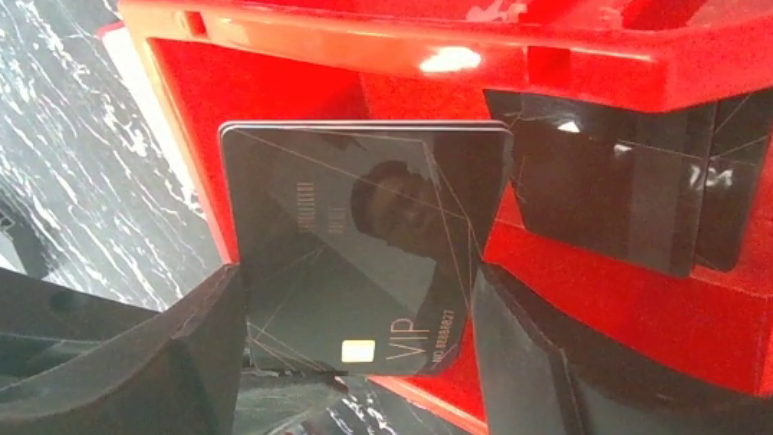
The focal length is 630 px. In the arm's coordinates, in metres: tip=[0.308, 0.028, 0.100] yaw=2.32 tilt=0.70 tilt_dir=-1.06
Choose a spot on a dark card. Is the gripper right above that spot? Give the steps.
Dark card: at (364, 195)
Going straight down, the gripper lands at: (339, 268)
Gap right in the image ~ 0.008 m
Gap up in the image ~ 0.027 m
Image right, in the arm's axes = (cos(yaw), sin(yaw)) = (cos(2.32), sin(2.32)) = (-0.681, 0.732)
Image up, in the arm's axes = (-sin(yaw), cos(yaw)) = (-0.732, -0.681)
Move = gap right * image right + gap up * image up = 0.008 * (-0.681, 0.732) + 0.027 * (-0.732, -0.681) = (-0.025, -0.013) m
Goal = tip + move = (0.308, 0.028) + (-0.025, -0.013) = (0.283, 0.015) m
Length of the move = sqrt((-0.025)**2 + (-0.013)**2) = 0.028 m
Lined up (within 0.02 m)? 0.028 >= 0.02, so no
